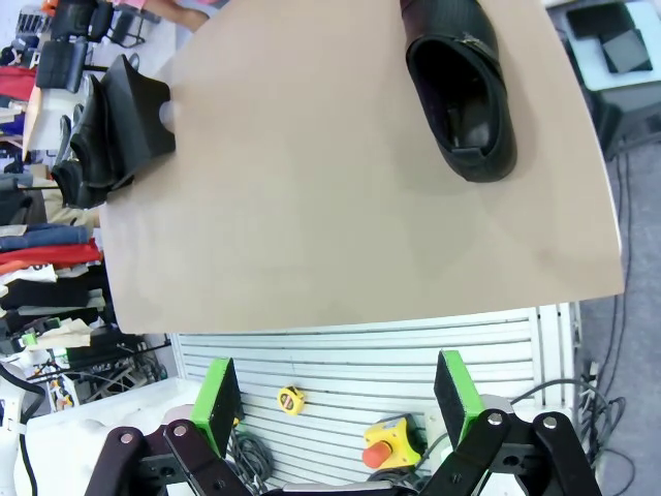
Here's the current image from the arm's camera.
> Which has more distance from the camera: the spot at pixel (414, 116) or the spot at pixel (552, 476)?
spot at pixel (414, 116)
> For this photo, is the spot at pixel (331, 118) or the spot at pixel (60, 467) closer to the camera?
spot at pixel (331, 118)
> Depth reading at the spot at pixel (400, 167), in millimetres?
420
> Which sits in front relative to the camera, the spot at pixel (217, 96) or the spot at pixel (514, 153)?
spot at pixel (514, 153)
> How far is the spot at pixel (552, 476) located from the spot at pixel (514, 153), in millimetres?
303
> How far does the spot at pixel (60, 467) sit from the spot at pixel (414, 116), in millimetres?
2013
